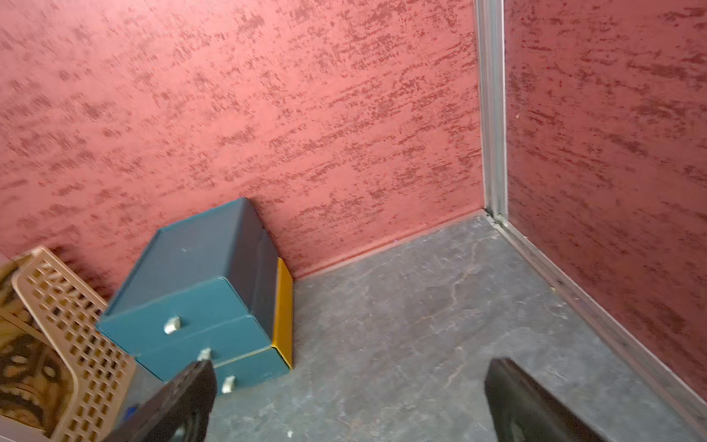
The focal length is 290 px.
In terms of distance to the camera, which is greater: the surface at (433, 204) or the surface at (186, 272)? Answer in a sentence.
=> The surface at (433, 204) is more distant.
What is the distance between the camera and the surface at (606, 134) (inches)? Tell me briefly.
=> About 14.7 inches.
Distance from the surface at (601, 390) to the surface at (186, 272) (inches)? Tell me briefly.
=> ~21.6 inches
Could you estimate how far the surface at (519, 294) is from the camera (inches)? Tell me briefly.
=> Somewhere near 19.4 inches.
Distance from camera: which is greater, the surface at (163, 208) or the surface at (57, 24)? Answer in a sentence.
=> The surface at (163, 208) sits farther back.
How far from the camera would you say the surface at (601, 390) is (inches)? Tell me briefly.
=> 14.5 inches from the camera.
